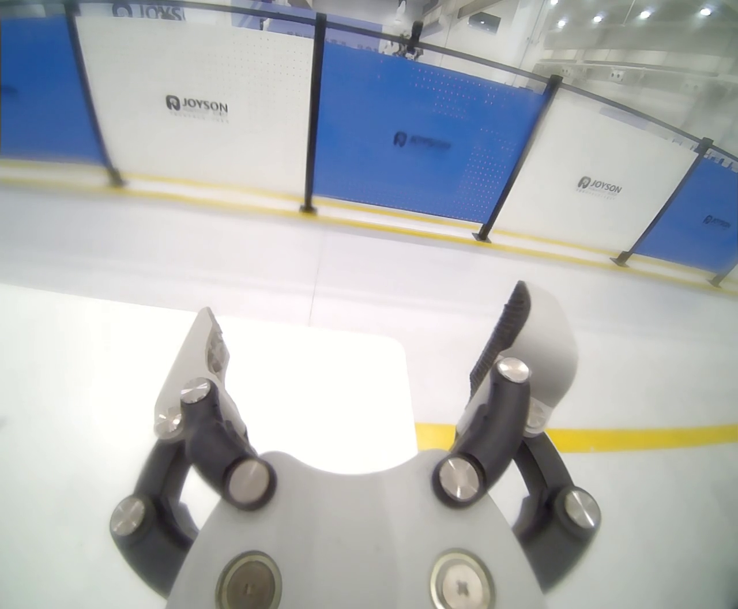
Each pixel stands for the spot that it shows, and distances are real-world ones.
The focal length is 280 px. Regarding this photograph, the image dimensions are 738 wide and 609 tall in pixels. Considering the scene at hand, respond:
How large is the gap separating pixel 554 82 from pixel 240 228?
2199 millimetres

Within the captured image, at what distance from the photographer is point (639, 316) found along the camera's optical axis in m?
1.822

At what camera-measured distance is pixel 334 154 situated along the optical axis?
6.195ft

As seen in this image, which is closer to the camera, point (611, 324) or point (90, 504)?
point (90, 504)

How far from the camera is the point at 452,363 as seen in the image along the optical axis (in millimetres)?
1275

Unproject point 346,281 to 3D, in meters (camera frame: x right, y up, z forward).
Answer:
(-0.092, 0.070, 1.564)

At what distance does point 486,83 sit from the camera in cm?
163.1

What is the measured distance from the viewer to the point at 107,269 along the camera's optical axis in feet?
4.467

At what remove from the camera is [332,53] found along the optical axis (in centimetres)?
153.1

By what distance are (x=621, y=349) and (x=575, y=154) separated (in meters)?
1.384

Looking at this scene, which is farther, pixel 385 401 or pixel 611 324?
pixel 611 324

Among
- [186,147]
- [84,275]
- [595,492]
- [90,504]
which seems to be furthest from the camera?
[186,147]

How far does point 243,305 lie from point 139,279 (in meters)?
0.557

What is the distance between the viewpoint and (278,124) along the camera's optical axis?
69.86 inches

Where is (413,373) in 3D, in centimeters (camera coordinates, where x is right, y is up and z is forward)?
(21.9, -34.5, 119.8)

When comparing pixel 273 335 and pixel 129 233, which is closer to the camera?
pixel 273 335

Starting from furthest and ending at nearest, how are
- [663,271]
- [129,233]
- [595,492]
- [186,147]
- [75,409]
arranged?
[663,271] → [186,147] → [129,233] → [595,492] → [75,409]

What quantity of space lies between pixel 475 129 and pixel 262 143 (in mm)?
1432

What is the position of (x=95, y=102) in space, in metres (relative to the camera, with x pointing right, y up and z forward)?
(-1.749, 1.256, 1.657)

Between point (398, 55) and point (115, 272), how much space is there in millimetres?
1953

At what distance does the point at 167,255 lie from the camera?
1.494 meters

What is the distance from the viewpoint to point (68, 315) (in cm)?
42.0

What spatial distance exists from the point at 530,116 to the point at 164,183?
8.595 feet
